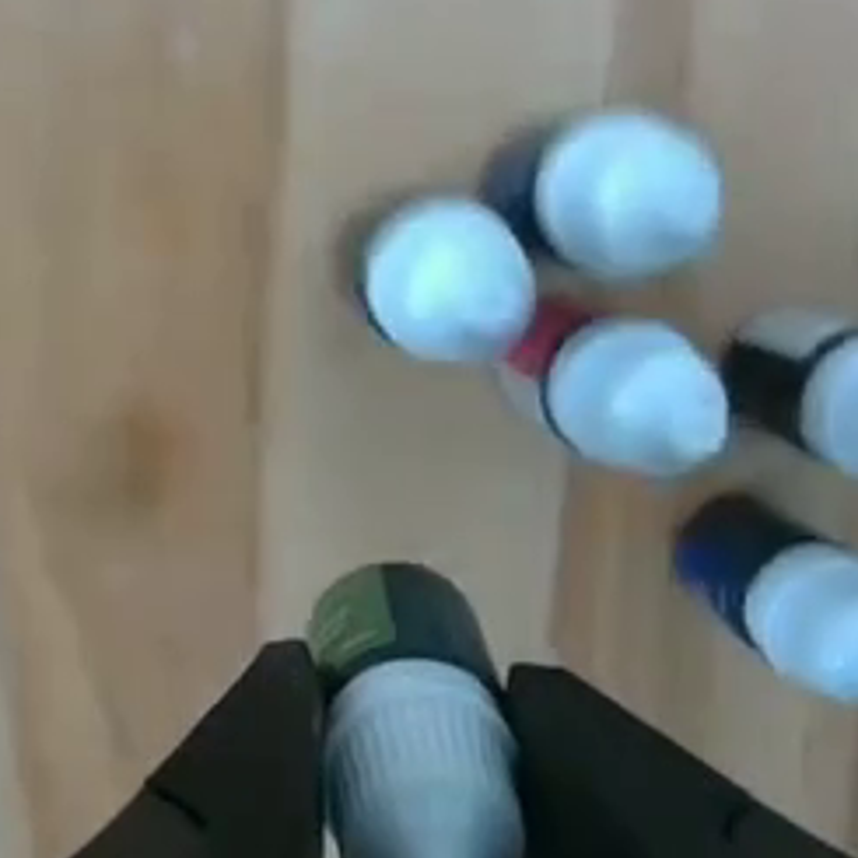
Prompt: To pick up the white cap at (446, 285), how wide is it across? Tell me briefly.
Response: That'd be about 2 cm.

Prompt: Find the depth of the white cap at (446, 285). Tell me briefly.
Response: 12 cm from the camera.

